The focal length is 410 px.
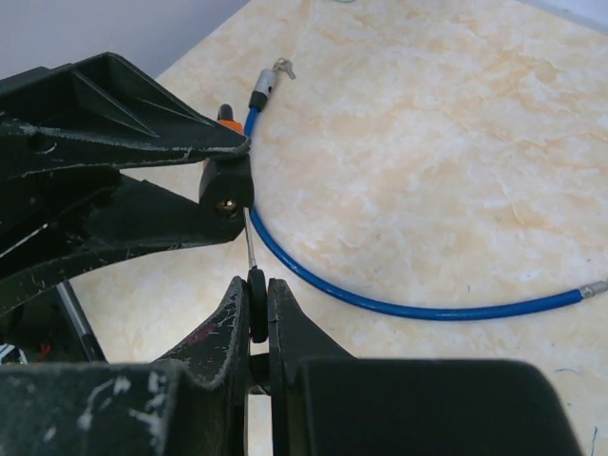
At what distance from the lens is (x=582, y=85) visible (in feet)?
1.59

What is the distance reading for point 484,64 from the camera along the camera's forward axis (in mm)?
529

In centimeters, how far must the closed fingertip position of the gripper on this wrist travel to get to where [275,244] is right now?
33.5

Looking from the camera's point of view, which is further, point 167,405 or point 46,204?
point 46,204

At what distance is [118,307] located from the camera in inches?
19.99

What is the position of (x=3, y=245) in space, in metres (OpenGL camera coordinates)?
(-0.134, -0.008, -0.172)

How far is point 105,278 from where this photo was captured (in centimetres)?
53.1

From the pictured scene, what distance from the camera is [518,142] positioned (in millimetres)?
473

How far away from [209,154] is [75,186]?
0.08 m

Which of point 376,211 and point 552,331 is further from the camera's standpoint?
point 376,211

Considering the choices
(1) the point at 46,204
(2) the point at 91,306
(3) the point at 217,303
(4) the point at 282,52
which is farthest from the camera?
(4) the point at 282,52

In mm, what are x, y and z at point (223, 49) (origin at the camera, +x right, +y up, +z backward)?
(-132, 292, -666)

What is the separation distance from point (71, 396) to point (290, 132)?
0.55m

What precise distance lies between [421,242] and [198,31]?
547mm

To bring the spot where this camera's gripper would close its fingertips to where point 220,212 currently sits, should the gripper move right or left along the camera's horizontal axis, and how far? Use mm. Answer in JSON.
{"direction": "left", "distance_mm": 24}

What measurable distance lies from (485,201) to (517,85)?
0.535 ft

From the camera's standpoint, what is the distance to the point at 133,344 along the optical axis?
48.0 cm

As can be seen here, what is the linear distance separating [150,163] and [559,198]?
424 mm

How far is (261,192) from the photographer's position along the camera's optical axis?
1.733ft

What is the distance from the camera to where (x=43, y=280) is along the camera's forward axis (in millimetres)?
177

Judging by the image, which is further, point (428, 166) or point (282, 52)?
point (282, 52)

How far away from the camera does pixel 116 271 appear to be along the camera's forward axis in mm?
532

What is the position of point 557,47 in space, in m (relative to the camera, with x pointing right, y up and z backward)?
(0.305, 0.219, -0.515)

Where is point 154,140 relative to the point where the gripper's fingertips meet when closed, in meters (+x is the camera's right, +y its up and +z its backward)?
(-0.047, 0.058, -0.017)

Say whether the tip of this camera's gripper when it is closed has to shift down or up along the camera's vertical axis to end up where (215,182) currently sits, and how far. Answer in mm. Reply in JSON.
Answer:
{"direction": "up", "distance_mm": 41}

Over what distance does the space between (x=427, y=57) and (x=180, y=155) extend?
1.598ft

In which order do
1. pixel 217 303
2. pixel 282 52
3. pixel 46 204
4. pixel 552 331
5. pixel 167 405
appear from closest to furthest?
1. pixel 167 405
2. pixel 46 204
3. pixel 552 331
4. pixel 217 303
5. pixel 282 52
